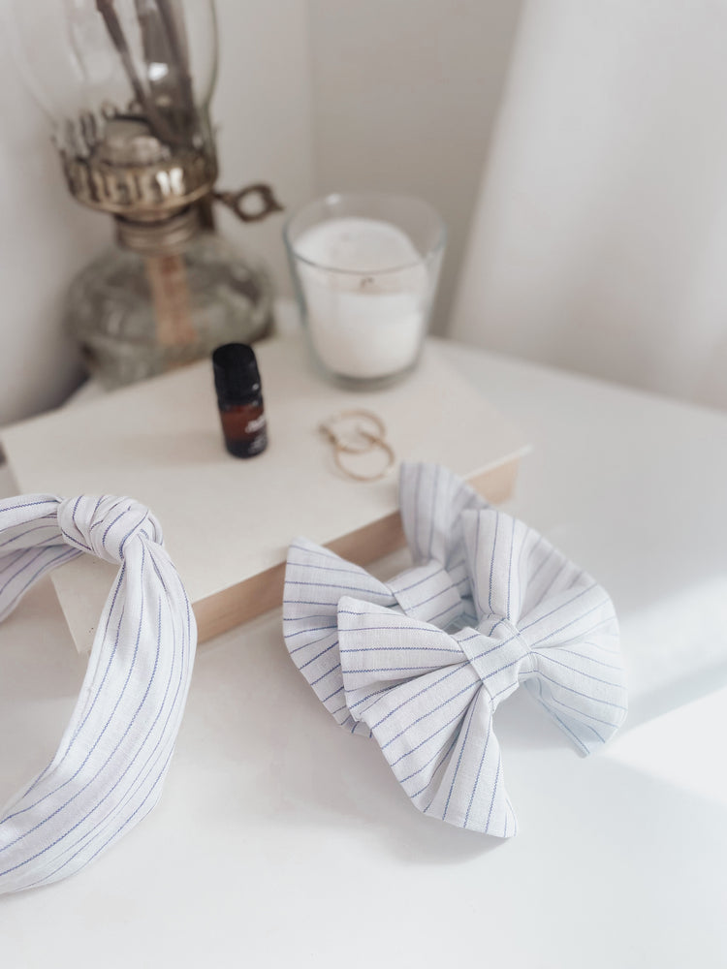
How much further from the camera does the glass candle jar @ [365, 281] appear to be than the bow loop @ [427, 711]?
A) 49 millimeters
B) 87 millimeters
B
Please compute the straight-line distance between the glass candle jar @ [365, 281] and the amber glass bottle @ [239, 399].
A) 89 millimeters
B) 43 millimeters
C) 21 millimeters
D) 10 millimeters
A
Does the black bottle cap @ [236, 372] lie beyond 300 millimeters of the camera?
A) No
B) Yes
B
how far is the bow loop @ [427, 711] from the black bottle cap @ [236, 372] in real life
A) 116 millimeters
B) 166 millimeters
B
Need the farther of the amber glass bottle @ [239, 399] and point [238, 315] from the camera.
A) point [238, 315]
B) the amber glass bottle @ [239, 399]
A
